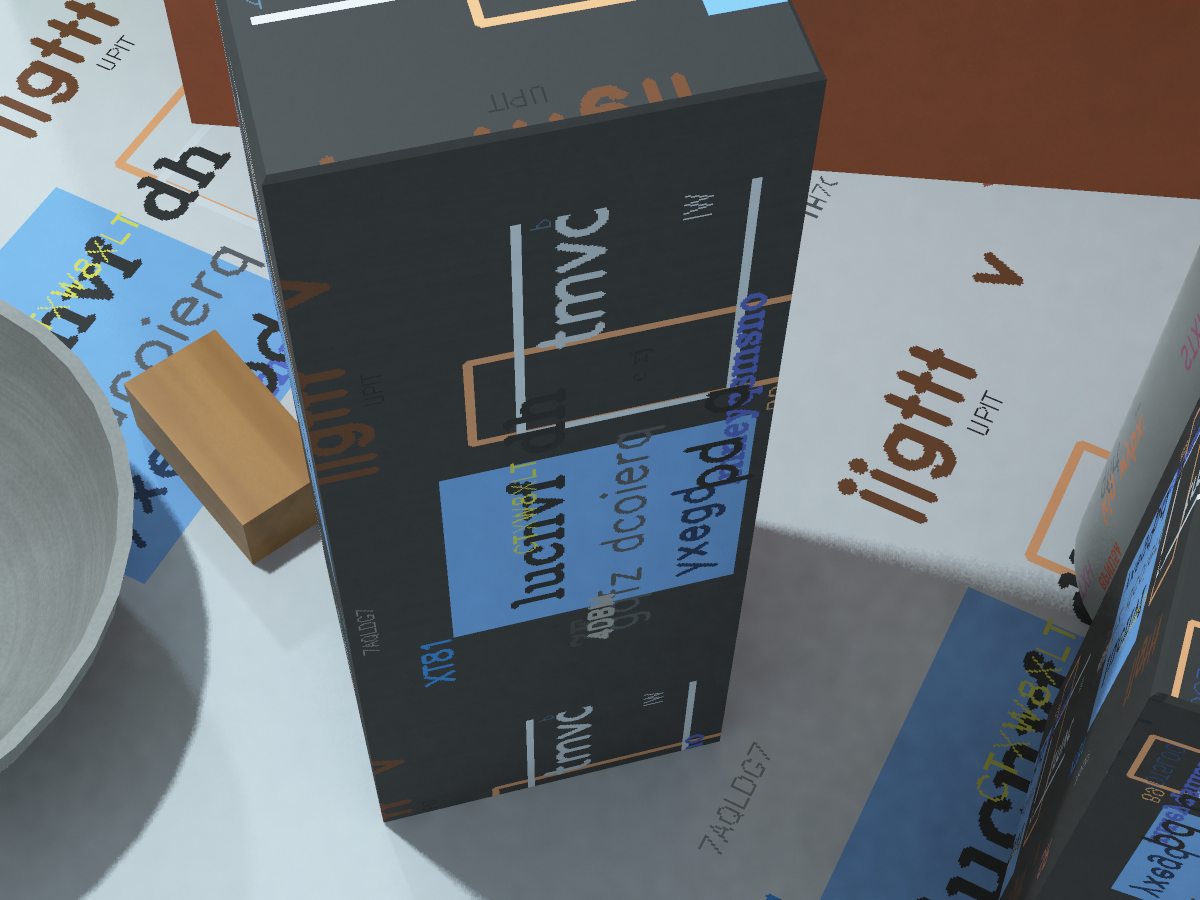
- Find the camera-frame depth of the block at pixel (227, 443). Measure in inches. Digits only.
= 16
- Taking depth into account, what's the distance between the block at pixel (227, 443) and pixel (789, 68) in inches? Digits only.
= 8
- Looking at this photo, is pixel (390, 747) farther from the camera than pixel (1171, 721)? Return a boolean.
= True
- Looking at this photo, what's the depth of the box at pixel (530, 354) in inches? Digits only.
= 11
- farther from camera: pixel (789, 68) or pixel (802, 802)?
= pixel (802, 802)
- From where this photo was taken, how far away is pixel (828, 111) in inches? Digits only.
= 18
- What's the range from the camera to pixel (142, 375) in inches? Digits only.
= 17
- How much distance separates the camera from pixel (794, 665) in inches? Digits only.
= 16
